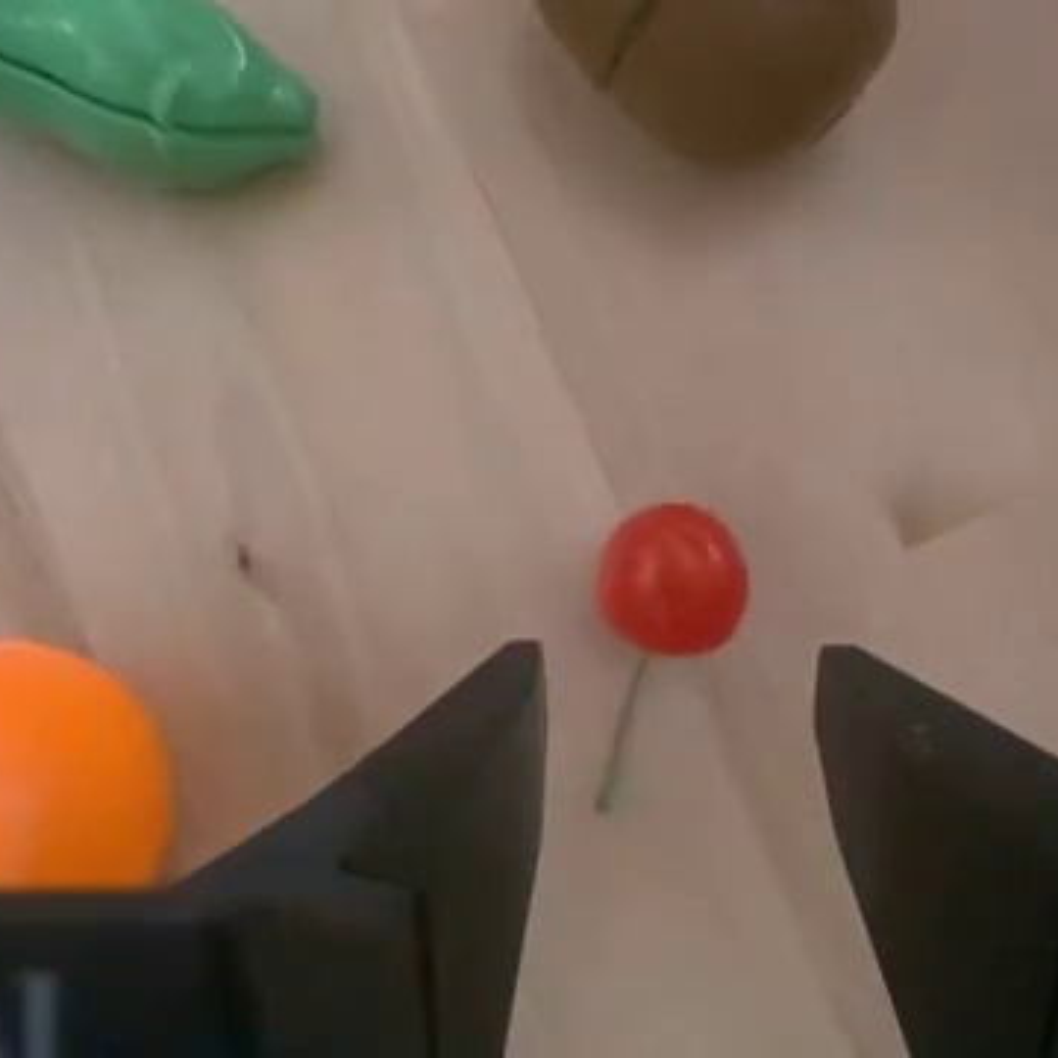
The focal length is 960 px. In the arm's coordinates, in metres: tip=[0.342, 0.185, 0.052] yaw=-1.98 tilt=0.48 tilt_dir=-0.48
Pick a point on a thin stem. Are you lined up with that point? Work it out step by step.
Thin stem: pixel (630, 703)
Spot straight below the gripper: (656, 667)
Error right in the image ≈ -0.005 m
Error up in the image ≈ -0.006 m
Image right, in the arm's axes = (cos(yaw), sin(yaw)) = (cos(-1.98), sin(-1.98)) = (-0.398, -0.917)
Image up, in the arm's axes = (-sin(yaw), cos(yaw)) = (0.917, -0.398)
Move = error right × image right + error up × image up = -0.005 × (-0.398, -0.917) + (-0.006) × (0.917, -0.398) = (-0.004, 0.007) m
Goal = tip + move = (0.342, 0.185) + (-0.004, 0.007) = (0.338, 0.192) m
Length of the move = √((-0.004)² + 0.007²) = 0.008 m
Lined up (within 0.02 m)? 0.008 < 0.02, so yes
